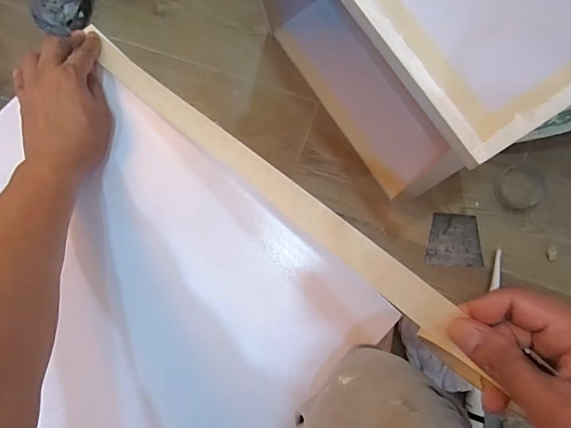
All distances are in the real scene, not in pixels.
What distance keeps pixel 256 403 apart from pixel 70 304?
0.710 feet

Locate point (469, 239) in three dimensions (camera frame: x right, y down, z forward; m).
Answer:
(0.347, 0.049, 0.712)

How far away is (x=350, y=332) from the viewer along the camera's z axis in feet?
1.22

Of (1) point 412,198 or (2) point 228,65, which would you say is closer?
(1) point 412,198

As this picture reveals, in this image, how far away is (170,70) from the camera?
2.602 feet

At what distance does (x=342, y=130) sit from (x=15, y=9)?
782 mm

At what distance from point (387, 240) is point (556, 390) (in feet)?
1.74

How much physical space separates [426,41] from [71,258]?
391 mm

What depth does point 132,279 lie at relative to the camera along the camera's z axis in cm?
39.1

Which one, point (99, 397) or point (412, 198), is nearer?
point (99, 397)

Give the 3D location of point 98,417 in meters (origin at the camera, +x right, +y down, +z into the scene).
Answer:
(-0.187, 0.204, 0.377)

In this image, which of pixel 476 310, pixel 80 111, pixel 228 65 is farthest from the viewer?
pixel 228 65

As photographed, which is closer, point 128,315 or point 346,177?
point 128,315

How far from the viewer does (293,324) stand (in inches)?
14.64

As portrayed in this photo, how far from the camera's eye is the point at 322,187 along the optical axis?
29.46 inches

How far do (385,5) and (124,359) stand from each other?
400 millimetres

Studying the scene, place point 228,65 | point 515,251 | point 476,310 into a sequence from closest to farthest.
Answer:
1. point 476,310
2. point 515,251
3. point 228,65

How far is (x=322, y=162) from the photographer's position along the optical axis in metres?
0.75

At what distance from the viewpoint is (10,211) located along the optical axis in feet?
0.97

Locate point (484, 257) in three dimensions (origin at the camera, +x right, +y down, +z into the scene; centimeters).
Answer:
(37.0, 8.2, 70.1)

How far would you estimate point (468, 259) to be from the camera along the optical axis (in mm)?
706

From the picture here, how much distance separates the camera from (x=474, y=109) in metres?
0.27

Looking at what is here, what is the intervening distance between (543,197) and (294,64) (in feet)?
1.78
